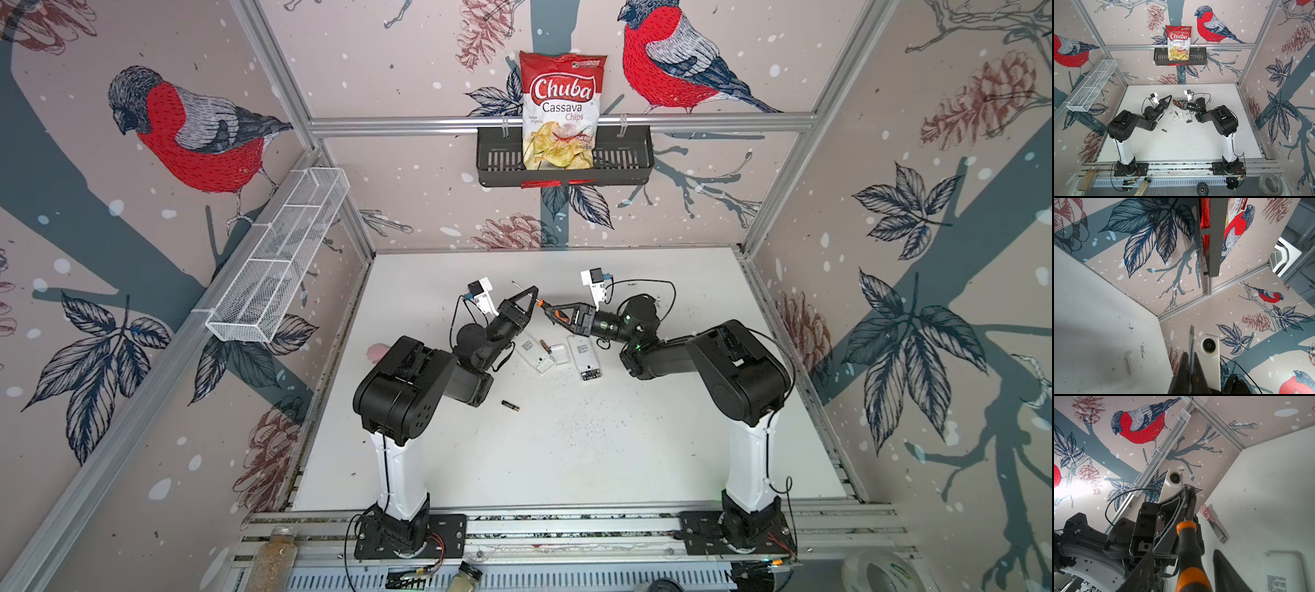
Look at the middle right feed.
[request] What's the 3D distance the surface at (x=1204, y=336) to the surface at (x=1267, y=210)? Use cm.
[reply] 62.4 centimeters
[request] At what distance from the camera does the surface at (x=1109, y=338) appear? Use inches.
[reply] 12.1 inches
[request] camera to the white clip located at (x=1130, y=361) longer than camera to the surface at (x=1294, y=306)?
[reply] no
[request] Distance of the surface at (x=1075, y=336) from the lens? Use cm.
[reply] 22.7 centimeters
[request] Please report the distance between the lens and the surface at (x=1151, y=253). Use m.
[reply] 0.439 meters
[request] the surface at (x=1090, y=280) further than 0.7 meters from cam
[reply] no
